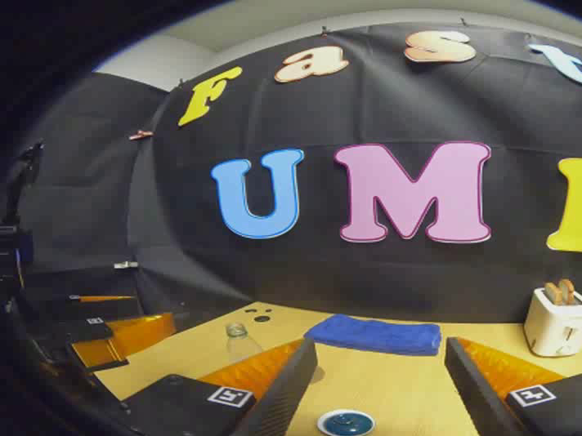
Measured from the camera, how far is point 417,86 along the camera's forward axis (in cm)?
60.3

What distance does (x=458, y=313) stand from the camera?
60.4cm

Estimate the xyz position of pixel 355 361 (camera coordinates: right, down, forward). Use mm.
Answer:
(141, 394, 557)

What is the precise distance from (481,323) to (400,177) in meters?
0.536

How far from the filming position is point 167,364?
23.03 inches

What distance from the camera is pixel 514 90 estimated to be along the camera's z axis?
46.4cm

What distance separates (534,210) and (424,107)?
0.425m

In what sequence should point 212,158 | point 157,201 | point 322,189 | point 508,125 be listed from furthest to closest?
1. point 157,201
2. point 212,158
3. point 322,189
4. point 508,125

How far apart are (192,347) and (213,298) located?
1.123ft

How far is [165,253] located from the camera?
1158 mm

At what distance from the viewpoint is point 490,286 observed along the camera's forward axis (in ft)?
1.814

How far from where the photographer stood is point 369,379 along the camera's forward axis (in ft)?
1.586

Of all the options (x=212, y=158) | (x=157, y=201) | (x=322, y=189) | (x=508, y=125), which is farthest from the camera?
(x=157, y=201)

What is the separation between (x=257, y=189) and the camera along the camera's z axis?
2.899ft

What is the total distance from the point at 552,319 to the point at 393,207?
52.4 cm

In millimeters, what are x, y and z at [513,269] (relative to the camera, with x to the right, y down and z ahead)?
(578, 133, 517)

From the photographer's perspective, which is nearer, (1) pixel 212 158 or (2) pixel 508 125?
(2) pixel 508 125

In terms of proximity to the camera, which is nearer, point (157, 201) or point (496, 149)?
point (496, 149)

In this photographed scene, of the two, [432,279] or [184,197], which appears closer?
[432,279]

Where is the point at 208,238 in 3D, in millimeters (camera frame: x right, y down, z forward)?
(-331, 76, 1029)

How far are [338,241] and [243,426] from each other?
0.728 m

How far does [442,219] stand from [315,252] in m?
0.388

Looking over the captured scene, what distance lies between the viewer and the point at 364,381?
48.0cm
